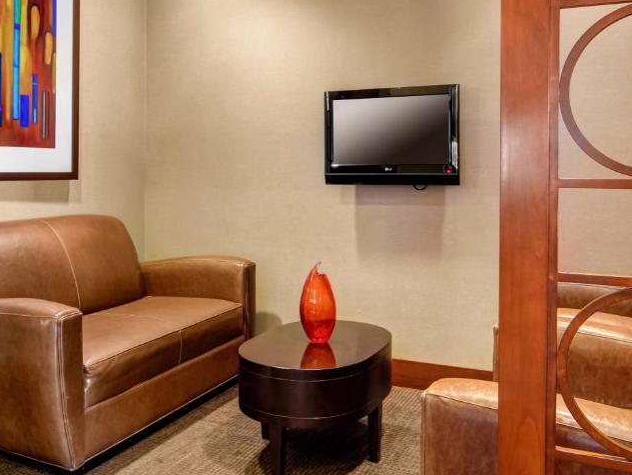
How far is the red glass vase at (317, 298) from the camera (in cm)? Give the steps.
Opposite edges: (318, 263), (317, 344)
Actual size ≈ 33.9 cm
Apparent size = √((318 - 317)² + (344 - 263)²) = 81 px
Focal length ≈ 650 px
Depth = focal length × actual size / apparent size = 650 × 33.9 / 81 = 272.0 cm
